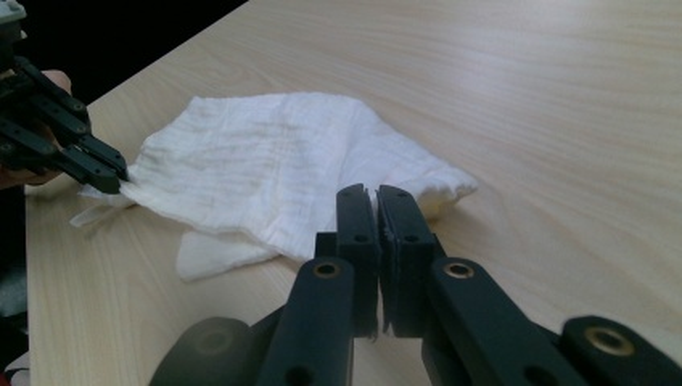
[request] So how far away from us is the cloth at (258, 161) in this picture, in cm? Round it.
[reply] 21 centimeters from the camera.
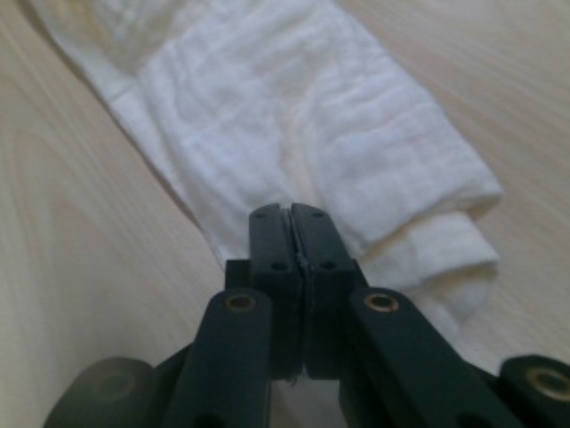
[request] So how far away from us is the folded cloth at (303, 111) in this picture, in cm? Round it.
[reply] 13 centimeters from the camera.
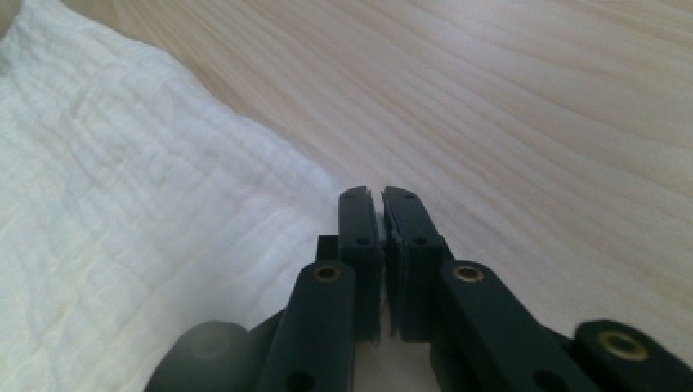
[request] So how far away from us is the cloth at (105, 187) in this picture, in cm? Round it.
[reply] 15 centimeters from the camera.
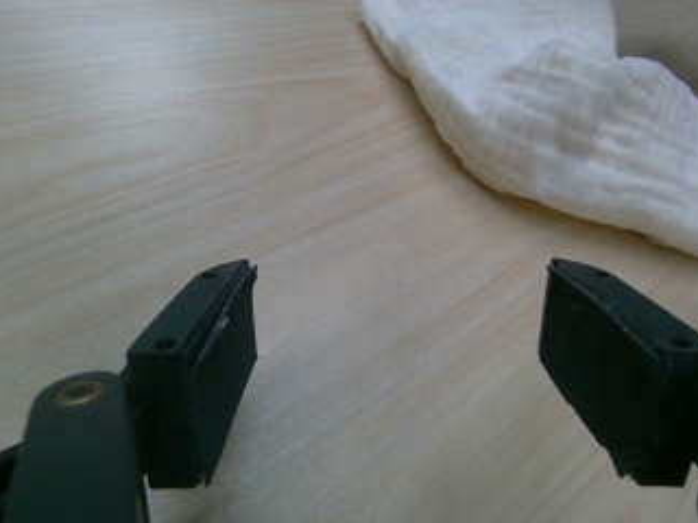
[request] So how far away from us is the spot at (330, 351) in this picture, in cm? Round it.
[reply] 14 centimeters from the camera.
